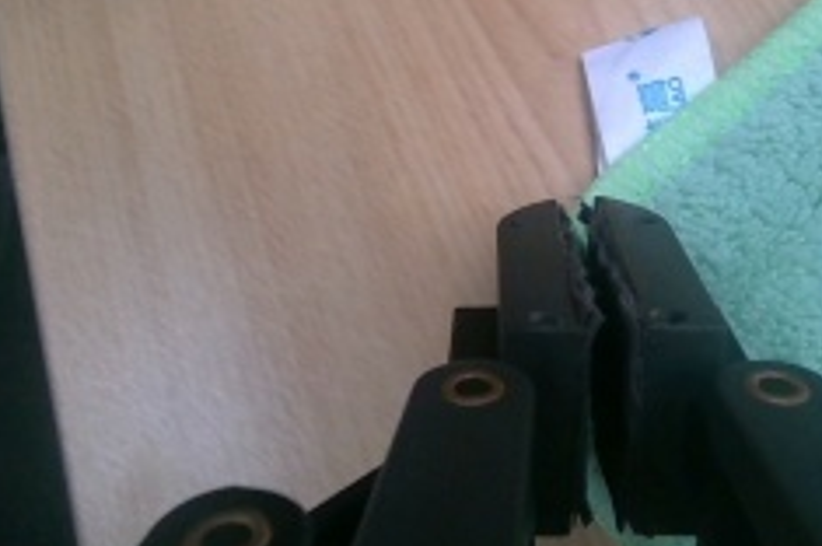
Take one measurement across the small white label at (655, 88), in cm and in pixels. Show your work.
Actual size ≈ 2.0 cm
Opposite edges: (597, 110), (712, 68)
Size in pixels = √((712 − 597)² + (110 − 68)²) = 122 px
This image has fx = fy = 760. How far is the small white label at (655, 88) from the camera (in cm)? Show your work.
Depth = focal length × actual size / size in pixels = 760 × 2.0 / 122 = 12.5 cm
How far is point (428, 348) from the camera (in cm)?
11.4
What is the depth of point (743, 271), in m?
0.10
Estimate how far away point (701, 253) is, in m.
0.10
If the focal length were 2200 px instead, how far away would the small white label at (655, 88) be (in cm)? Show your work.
Depth = focal length × actual size / size in pixels = 2200 × 2.0 / 122 = 36.1 cm
